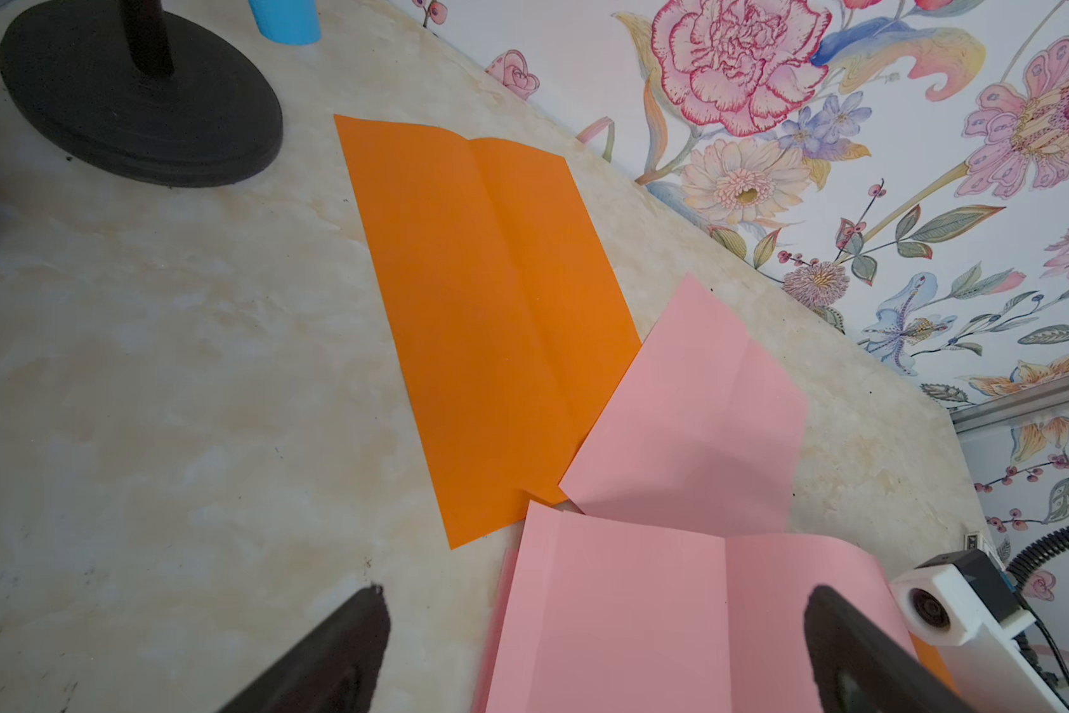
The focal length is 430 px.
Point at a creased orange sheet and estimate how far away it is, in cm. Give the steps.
Location: (508, 310)
Opposite edges: (461, 137), (560, 500)
Size in the image = √((560 - 461)² + (500 - 137)²) = 376 px
Real size ≈ 29.3 cm
Distance = focal length × real size / size in the image = 430 × 29.3 / 376 = 33.5 cm
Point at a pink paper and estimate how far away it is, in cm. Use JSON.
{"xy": [686, 458], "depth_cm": 36.3}
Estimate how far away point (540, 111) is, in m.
0.45
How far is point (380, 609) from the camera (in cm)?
9.4
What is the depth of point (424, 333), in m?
0.28
